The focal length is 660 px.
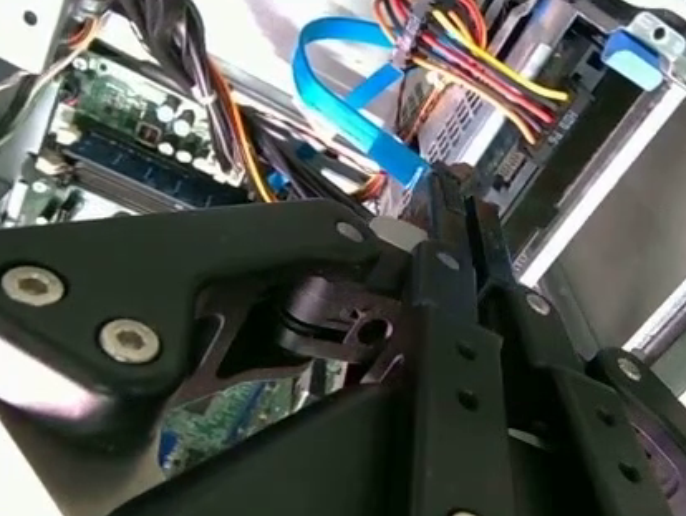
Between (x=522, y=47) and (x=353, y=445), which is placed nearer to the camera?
(x=353, y=445)

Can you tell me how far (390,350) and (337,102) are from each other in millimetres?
81

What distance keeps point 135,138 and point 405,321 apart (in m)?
0.268

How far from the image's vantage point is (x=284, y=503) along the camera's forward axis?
6.9cm

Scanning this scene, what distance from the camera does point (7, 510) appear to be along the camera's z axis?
75mm

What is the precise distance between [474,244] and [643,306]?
0.447ft

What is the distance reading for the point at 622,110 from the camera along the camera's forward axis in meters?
0.184

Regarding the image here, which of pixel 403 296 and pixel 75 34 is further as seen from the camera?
pixel 75 34

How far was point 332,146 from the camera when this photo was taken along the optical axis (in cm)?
29.2

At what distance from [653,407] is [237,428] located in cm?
36.3

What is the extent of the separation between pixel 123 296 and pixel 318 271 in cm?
3.6

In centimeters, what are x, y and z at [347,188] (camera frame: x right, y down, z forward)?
(0.2, -3.2, 30.2)

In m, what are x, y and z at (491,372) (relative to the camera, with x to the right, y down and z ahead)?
(0.021, 0.016, 0.092)

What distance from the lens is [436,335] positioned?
3.72 inches

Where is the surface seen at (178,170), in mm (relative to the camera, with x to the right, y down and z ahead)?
(-81, -44, 335)

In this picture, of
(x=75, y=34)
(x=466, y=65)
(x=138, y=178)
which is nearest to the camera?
(x=466, y=65)

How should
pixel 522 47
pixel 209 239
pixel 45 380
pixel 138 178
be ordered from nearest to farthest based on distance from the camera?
pixel 45 380 → pixel 209 239 → pixel 522 47 → pixel 138 178

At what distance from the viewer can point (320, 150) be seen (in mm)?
296

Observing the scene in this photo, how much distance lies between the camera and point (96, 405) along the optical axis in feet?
0.228

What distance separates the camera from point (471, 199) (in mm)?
158

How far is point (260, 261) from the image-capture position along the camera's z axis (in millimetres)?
99

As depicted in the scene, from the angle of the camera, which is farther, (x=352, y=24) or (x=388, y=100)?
(x=388, y=100)

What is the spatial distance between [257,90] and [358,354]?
0.821ft
